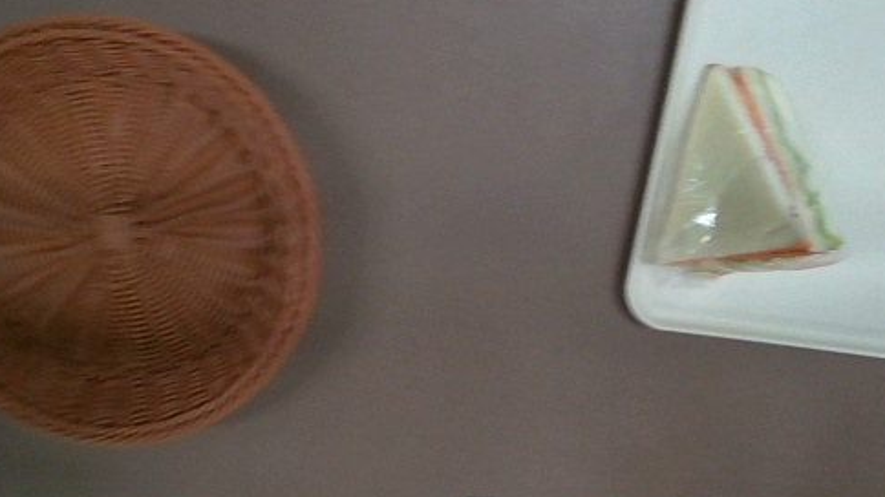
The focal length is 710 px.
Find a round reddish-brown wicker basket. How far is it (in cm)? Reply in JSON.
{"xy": [103, 220], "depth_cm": 51.5}
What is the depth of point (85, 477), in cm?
56.3
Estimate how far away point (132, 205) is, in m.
0.514
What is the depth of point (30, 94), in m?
0.488
